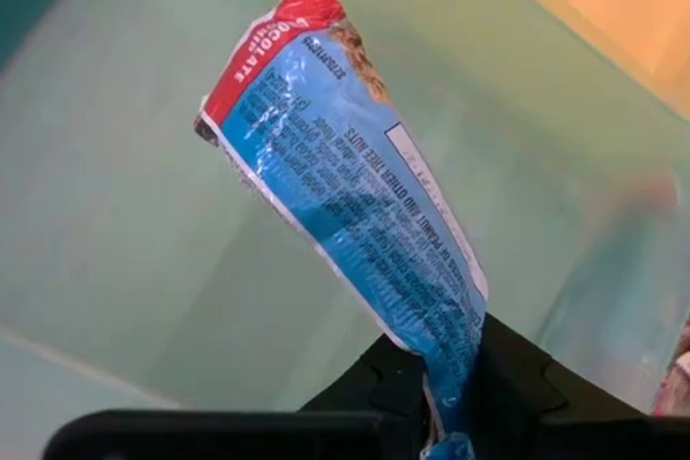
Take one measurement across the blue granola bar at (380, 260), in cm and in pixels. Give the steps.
Actual size ≈ 7.4 cm
Edges: (248, 31), (464, 406)
Size in the image = √((464 − 248)² + (406 − 31)²) = 433 px
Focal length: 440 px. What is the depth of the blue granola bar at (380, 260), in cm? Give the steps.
Distance from the camera = focal length × actual size ÷ size in the image = 440 × 7.4 ÷ 433 = 7.5 cm
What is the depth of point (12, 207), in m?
0.145
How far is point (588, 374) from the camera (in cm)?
20.5
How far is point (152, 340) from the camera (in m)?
0.158
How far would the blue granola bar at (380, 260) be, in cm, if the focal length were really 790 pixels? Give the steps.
Distance from the camera = focal length × actual size ÷ size in the image = 790 × 7.4 ÷ 433 = 13.5 cm
